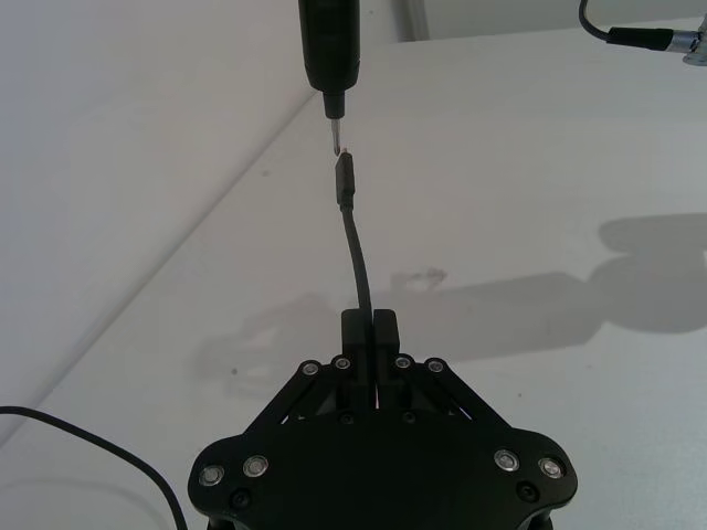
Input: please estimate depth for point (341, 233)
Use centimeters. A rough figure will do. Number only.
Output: 44
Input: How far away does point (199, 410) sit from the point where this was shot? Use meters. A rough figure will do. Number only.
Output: 0.35
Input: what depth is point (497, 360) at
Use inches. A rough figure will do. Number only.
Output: 12
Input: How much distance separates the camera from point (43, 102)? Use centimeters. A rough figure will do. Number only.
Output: 38
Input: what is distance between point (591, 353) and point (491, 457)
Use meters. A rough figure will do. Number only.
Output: 0.23
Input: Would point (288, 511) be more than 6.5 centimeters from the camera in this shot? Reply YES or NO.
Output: YES
